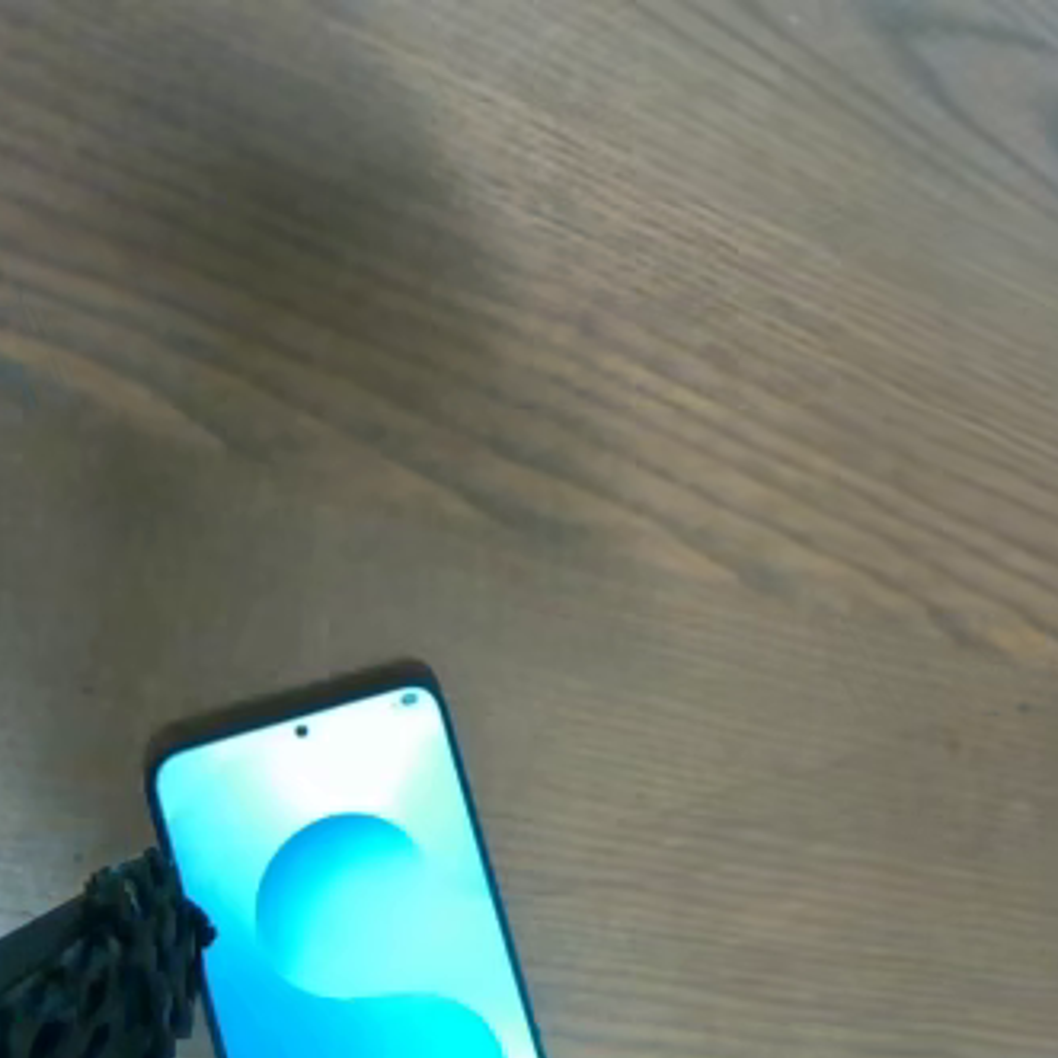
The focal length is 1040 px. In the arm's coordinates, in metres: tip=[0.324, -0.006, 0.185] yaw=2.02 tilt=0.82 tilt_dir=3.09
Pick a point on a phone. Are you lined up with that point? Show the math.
Phone: at (305, 784)
Spot straight below the gripper: (296, 868)
Error right in the picture: about 0.001 m
Error up in the picture: about 0.021 m
Picture right, in the arm's axes = (cos(yaw), sin(yaw)) = (cos(2.02), sin(2.02)) = (-0.434, 0.901)
Picture up, in the arm's axes = (-sin(yaw), cos(yaw)) = (-0.901, -0.434)
Move = error right * picture right + error up * picture up = 0.001 * (-0.434, 0.901) + 0.021 * (-0.901, -0.434) = (-0.019, -0.008) m
Target = tip + move = (0.324, -0.006) + (-0.019, -0.008) = (0.305, -0.014) m
Length of the move = sqrt((-0.019)^2 + (-0.008)^2) = 0.021 m
Lined up (within 0.02 m)? 0.021 >= 0.02, so no
